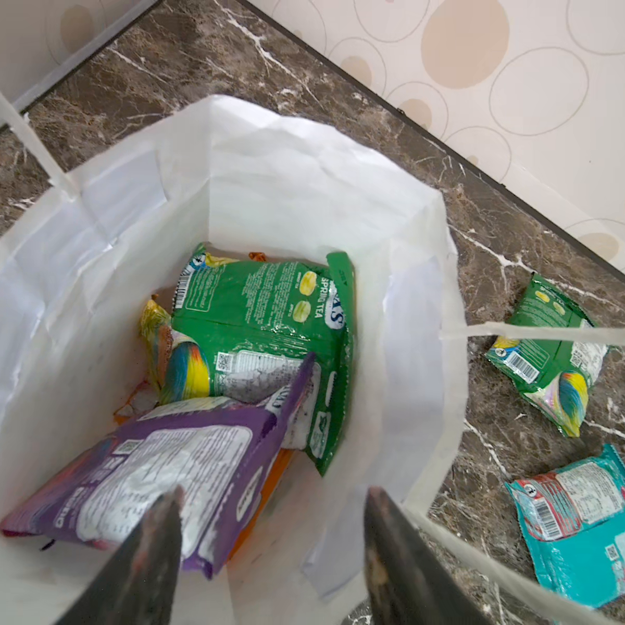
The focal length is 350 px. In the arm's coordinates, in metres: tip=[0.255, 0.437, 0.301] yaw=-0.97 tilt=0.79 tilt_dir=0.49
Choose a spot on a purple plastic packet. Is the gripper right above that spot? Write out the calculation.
Purple plastic packet: pixel (205, 444)
Where the gripper would land: (252, 479)
Gap right in the image ≈ -0.021 m
Gap up in the image ≈ 0.013 m
Image right, in the arm's axes = (cos(yaw), sin(yaw)) = (cos(-0.97), sin(-0.97)) = (0.565, -0.825)
Image up, in the arm's axes = (-sin(yaw), cos(yaw)) = (0.825, 0.565)
Move = gap right * image right + gap up * image up = -0.021 * (0.565, -0.825) + 0.013 * (0.825, 0.565) = (-0.001, 0.025) m
Target = tip + move = (0.255, 0.437) + (-0.001, 0.025) = (0.254, 0.462) m
Length of the move = sqrt((-0.001)^2 + 0.025^2) = 0.025 m
Lined up (within 0.02 m)? 0.025 >= 0.02, so no
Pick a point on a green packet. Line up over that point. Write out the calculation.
Green packet: pixel (260, 313)
Where the gripper would land: (252, 479)
Gap right in the image ≈ 0.009 m
Gap up in the image ≈ 0.091 m
Image right, in the arm's axes = (cos(yaw), sin(yaw)) = (cos(-0.97), sin(-0.97)) = (0.565, -0.825)
Image up, in the arm's axes = (-sin(yaw), cos(yaw)) = (0.825, 0.565)
Move = gap right * image right + gap up * image up = 0.009 * (0.565, -0.825) + 0.091 * (0.825, 0.565) = (0.080, 0.044) m
Target = tip + move = (0.255, 0.437) + (0.080, 0.044) = (0.335, 0.481) m
Length of the move = sqrt(0.080^2 + 0.044^2) = 0.091 m
Lined up before the move (within 0.02 m)? 0.091 >= 0.02, so no
